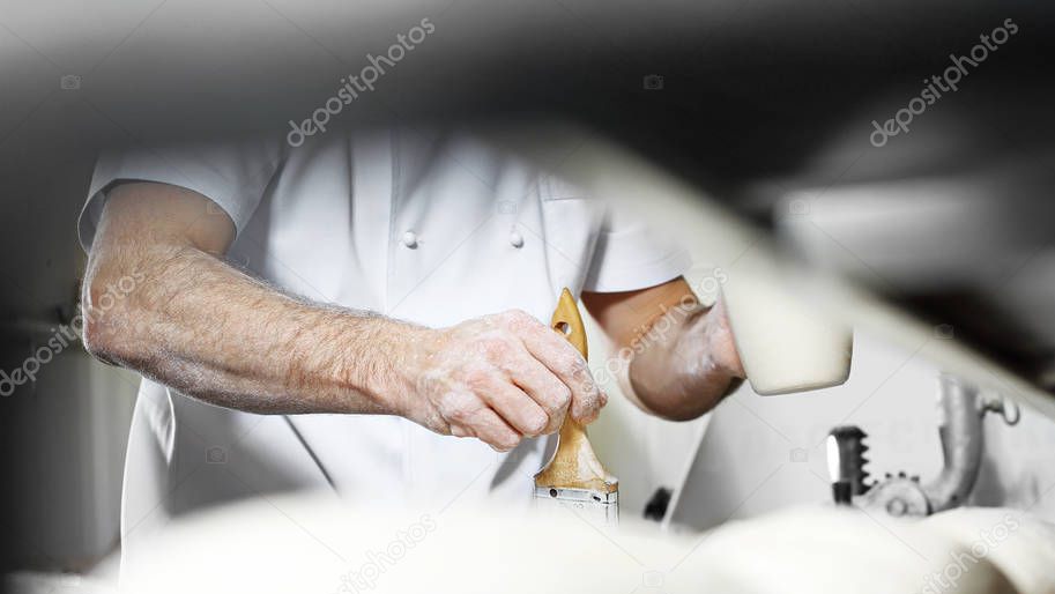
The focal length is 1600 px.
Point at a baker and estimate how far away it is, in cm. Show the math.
Location: (368, 318)
Edges: (84, 313), (727, 323)
Size in the image = √((727 - 84)² + (323 - 313)²) = 643 px
Physical size ≈ 46.7 cm
Distance = focal length × physical size / size in the image = 1600 × 46.7 / 643 = 116.2 cm
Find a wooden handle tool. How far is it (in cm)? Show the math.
Location: (576, 445)
Edges: (564, 287), (580, 507)
Size in the image = √((580 - 564)² + (507 - 287)²) = 221 px
Physical size ≈ 15.6 cm
Distance = focal length × physical size / size in the image = 1600 × 15.6 / 221 = 112.9 cm
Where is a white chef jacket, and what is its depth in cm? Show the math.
Location: (387, 266)
Edges: (126, 455), (571, 191)
Size in the image = √((571 - 126)² + (455 - 191)²) = 517 px
Physical size ≈ 38.0 cm
Distance = focal length × physical size / size in the image = 1600 × 38.0 / 517 = 117.6 cm
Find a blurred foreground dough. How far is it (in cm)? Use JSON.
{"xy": [871, 593], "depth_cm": 109.2}
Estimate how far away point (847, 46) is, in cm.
111.8
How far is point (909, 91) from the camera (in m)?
1.108
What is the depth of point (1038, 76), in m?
1.089
